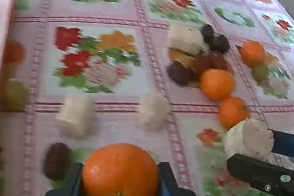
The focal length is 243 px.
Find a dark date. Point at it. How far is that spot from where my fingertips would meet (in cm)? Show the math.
Where the fingertips would meet: pixel (119, 169), depth: about 13.1 cm
Dark date: pixel (57, 158), depth: about 15.9 cm
Forward = object depth - fingertip depth = 15.9 - 13.1 = 2.8 cm
Right of the fingertips: about -4.2 cm
Down from the fingertips: about 0.0 cm
Distance = sqrt(forward^2 + right^2 + down^2) = sqrt(2.8^2 + (-4.2)^2 + 0.0^2) = 5.0 cm
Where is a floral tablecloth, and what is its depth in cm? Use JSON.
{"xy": [106, 19], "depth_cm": 28.1}
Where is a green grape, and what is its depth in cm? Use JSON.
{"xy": [14, 93], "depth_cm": 18.0}
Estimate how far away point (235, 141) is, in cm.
15.8
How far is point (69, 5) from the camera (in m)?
0.285
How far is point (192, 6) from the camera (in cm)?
34.9
